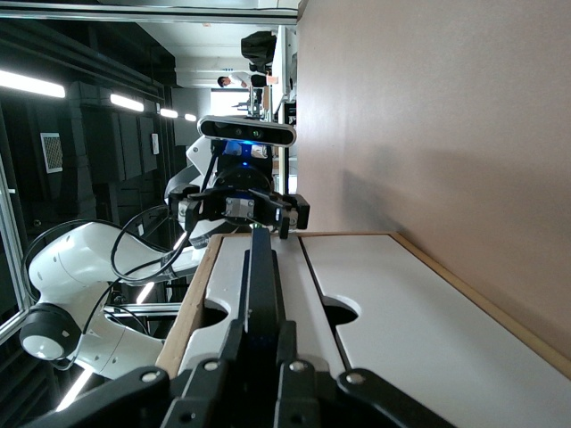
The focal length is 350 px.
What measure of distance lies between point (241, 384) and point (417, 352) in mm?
94

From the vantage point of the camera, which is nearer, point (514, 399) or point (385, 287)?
point (514, 399)

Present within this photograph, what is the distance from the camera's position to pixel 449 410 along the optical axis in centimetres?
13.8

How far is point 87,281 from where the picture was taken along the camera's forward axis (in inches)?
21.12

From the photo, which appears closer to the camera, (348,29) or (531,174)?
(531,174)

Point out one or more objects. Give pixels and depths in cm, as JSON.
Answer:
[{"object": "handle", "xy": [213, 314], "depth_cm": 23.1}]

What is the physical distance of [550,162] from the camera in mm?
182

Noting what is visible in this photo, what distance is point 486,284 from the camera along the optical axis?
0.778 feet

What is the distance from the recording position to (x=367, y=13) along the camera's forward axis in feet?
1.57

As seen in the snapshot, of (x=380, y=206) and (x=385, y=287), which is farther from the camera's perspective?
(x=380, y=206)

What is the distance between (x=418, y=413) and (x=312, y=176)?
0.94 metres

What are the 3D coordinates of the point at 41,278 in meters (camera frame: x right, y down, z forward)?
(-0.386, 0.099, 0.536)

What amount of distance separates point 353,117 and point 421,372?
0.47m

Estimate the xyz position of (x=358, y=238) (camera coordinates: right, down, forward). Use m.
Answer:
(0.073, 0.024, 0.359)

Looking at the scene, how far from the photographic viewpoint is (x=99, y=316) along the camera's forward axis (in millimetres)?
626

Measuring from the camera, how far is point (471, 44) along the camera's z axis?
0.808 feet

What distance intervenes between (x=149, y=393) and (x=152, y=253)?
45.3 cm

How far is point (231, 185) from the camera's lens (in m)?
0.39
